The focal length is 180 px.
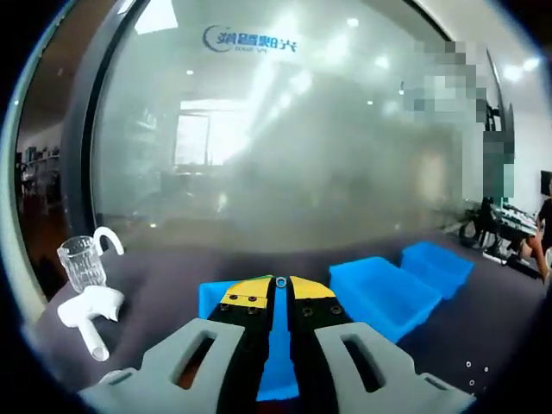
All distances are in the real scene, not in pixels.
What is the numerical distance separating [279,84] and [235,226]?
1.137ft

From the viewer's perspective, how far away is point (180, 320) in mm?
184

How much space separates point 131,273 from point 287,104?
1.616ft

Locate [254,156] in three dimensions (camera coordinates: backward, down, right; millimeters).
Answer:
(-390, -94, -59)

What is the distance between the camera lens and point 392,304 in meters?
0.225

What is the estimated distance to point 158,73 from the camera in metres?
0.280

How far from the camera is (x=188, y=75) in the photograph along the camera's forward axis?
1.000ft

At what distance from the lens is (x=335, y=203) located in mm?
472

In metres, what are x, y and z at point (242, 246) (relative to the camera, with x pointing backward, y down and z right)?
(-0.429, 0.113, -0.093)

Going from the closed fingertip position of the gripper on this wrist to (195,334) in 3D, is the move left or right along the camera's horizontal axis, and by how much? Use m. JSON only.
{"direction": "left", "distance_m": 0.029}

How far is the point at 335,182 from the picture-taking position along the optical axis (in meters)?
0.457

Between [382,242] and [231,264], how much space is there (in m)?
0.448

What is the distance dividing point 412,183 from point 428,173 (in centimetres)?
13.7

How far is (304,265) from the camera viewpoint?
1.252ft

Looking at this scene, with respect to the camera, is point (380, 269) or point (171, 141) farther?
point (171, 141)

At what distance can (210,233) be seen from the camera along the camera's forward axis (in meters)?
0.402

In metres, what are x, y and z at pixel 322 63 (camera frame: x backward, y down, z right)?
(-0.376, -0.358, 0.107)

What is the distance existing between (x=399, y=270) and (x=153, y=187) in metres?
0.526

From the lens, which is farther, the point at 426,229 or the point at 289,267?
the point at 426,229

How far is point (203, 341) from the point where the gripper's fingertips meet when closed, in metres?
0.081

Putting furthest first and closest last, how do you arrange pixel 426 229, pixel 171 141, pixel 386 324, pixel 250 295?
pixel 426 229, pixel 171 141, pixel 386 324, pixel 250 295

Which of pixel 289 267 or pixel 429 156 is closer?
pixel 289 267

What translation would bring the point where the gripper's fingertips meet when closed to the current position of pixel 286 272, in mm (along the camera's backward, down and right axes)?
(-222, 96, 14)

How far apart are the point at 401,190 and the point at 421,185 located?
0.485 ft

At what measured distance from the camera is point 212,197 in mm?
385

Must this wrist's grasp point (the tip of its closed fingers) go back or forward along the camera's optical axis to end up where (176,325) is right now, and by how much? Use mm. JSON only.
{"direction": "forward", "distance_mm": 47}

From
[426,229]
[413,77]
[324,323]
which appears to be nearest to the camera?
[324,323]
